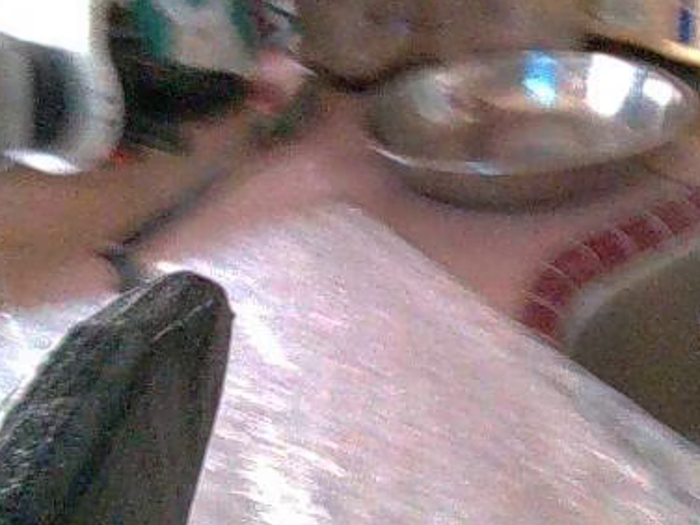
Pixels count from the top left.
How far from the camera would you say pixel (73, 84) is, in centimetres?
32.1 cm
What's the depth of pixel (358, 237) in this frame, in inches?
12.1 in
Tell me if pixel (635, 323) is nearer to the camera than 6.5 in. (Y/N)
N
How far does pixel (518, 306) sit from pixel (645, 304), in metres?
0.069 m
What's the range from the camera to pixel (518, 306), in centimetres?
27.1 cm
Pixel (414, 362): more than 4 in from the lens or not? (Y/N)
Y
